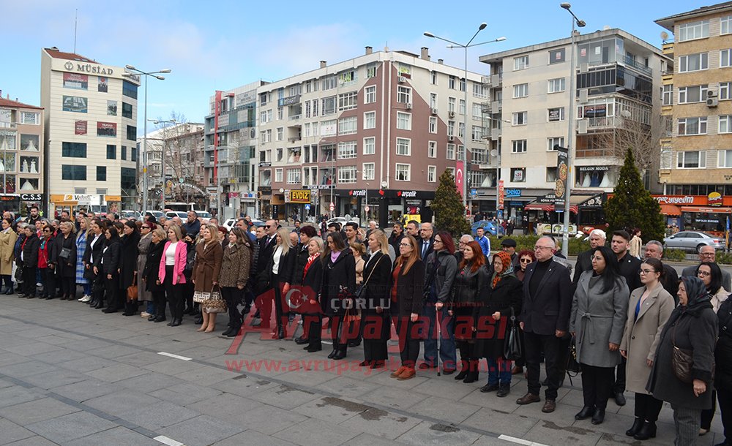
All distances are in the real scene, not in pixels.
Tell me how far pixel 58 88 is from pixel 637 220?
66.2 m

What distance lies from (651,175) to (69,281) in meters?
47.6

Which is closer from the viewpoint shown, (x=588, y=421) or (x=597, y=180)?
(x=588, y=421)

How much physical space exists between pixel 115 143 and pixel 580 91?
54.0 m

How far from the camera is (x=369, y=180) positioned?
58.0 metres

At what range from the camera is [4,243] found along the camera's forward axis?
13562mm

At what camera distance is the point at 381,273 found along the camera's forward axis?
748 cm

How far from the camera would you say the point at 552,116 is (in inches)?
1977

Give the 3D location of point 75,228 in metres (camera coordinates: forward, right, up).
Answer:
(13.71, -7.18, -0.14)

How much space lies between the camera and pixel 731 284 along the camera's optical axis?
679 cm

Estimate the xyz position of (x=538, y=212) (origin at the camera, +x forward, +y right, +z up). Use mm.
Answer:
(50469, 15697, 966)

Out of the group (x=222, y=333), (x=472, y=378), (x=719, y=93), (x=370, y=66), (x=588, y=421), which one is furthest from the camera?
(x=370, y=66)

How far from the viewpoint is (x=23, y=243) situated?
1342cm

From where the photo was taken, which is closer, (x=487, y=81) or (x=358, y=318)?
(x=358, y=318)

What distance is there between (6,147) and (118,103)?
13.3 metres

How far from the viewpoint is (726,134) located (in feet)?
133

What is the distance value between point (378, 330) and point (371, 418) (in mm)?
1944

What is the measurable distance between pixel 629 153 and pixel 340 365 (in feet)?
64.4

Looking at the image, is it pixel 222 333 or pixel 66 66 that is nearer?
pixel 222 333

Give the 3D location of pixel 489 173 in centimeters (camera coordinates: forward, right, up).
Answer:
(6047, 1346, 539)

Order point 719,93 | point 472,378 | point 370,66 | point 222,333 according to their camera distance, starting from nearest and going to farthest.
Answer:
point 472,378, point 222,333, point 719,93, point 370,66

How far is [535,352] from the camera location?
20.5 ft

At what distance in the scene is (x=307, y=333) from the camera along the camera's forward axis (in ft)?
29.7
